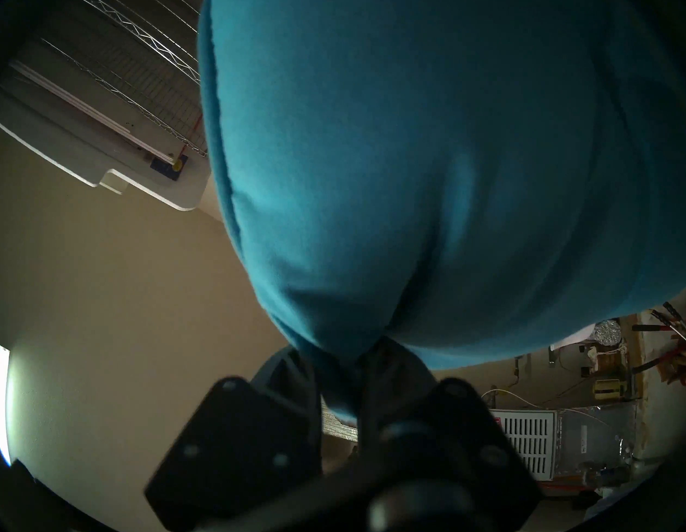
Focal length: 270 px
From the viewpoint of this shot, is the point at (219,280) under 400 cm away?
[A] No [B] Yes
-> [B]
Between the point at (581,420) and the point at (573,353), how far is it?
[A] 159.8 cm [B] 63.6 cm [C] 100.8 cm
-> [B]
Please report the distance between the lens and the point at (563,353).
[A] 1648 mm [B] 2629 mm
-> [A]
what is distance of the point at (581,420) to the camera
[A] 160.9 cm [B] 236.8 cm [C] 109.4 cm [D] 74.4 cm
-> [C]
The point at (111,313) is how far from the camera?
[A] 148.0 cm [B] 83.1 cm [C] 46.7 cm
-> [A]
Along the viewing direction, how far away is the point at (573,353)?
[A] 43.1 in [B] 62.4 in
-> [B]
